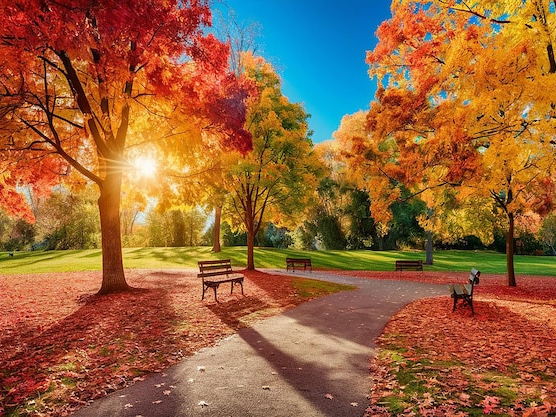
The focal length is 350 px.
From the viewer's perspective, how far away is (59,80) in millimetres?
12351

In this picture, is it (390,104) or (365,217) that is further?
(365,217)

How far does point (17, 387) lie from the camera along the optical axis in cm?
490

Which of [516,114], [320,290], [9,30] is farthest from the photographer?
[320,290]

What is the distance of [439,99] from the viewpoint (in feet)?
41.9

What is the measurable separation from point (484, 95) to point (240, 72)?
65.7 feet

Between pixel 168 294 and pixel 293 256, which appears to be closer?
pixel 168 294

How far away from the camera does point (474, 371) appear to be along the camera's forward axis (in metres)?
5.24

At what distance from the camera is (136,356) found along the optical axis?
20.0 feet

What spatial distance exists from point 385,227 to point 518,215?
6799 mm

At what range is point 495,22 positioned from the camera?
34.1ft

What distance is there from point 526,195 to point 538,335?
40.5 ft

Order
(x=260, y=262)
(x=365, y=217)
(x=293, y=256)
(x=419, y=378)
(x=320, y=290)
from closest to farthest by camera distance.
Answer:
1. (x=419, y=378)
2. (x=320, y=290)
3. (x=260, y=262)
4. (x=293, y=256)
5. (x=365, y=217)

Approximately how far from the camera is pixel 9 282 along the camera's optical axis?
16.4m

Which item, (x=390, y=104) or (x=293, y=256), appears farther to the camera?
(x=293, y=256)

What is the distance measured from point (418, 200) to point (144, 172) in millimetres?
29296

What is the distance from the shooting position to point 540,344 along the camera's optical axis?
261 inches

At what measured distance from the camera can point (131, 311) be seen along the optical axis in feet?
31.0

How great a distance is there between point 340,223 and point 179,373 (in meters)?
41.3

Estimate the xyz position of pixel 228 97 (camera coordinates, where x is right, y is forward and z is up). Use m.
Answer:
(-1.74, 12.41, 3.92)

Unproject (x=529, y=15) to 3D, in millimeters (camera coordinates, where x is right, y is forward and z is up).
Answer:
(7366, 9946, 5648)

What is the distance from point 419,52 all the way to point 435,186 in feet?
16.1

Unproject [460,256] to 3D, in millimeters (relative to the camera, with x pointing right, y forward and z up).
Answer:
(20769, 38923, -5461)
